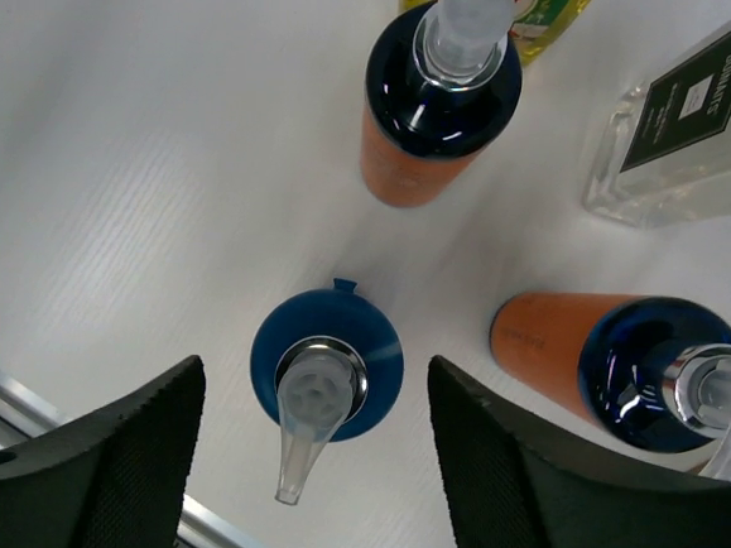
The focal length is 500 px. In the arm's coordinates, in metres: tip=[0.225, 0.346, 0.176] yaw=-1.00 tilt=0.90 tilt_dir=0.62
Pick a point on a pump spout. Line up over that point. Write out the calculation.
Pump spout: pixel (298, 464)
Spot straight below the gripper: (314, 364)
Gap right in the image ≈ -0.003 m
Gap up in the image ≈ -0.024 m
Image right, in the arm's axes = (cos(yaw), sin(yaw)) = (cos(-1.00), sin(-1.00)) = (0.540, -0.841)
Image up, in the arm's axes = (-sin(yaw), cos(yaw)) = (0.841, 0.540)
Move = gap right · image right + gap up · image up = -0.003 · (0.540, -0.841) + (-0.024) · (0.841, 0.540) = (-0.022, -0.010) m
New position = tip + move = (0.225, 0.346) + (-0.022, -0.010) = (0.203, 0.336) m
Length of the move = √((-0.022)² + (-0.010)²) = 0.024 m
Lined up before moving (within 0.02 m)? 0.024 ≥ 0.02, so no
